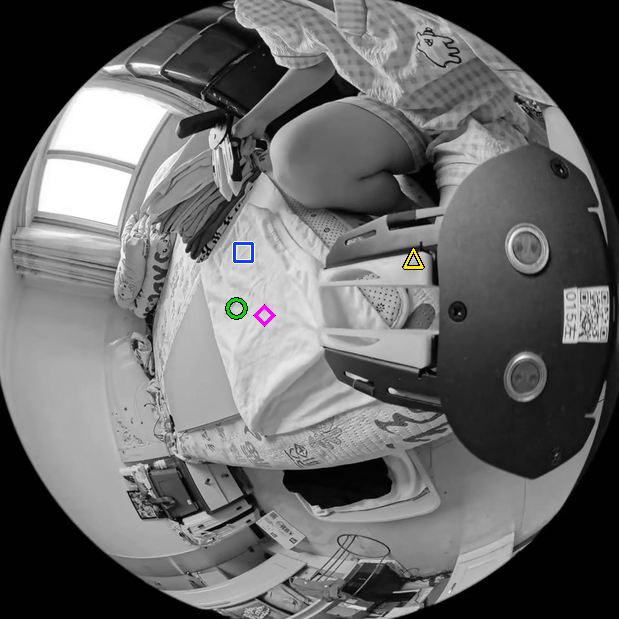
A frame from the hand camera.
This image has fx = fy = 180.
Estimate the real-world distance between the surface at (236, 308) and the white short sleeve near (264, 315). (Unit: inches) About 4.5 inches
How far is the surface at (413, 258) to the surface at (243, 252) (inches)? About 17.3 inches
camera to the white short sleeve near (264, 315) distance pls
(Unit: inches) About 14.3 inches
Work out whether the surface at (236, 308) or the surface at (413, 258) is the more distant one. The surface at (236, 308)
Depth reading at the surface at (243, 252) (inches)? About 16.8 inches
